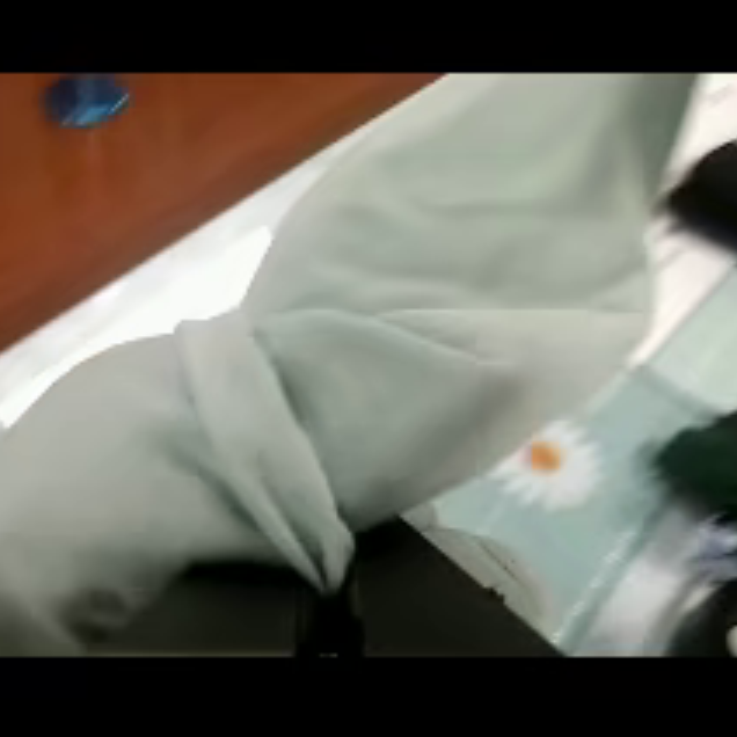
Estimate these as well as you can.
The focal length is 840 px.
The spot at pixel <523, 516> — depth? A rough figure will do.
Approx. 0.84 m
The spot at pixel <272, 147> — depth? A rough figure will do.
Approx. 1.12 m
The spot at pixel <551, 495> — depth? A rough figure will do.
Approx. 0.86 m
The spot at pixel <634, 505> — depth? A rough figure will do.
Approx. 0.87 m
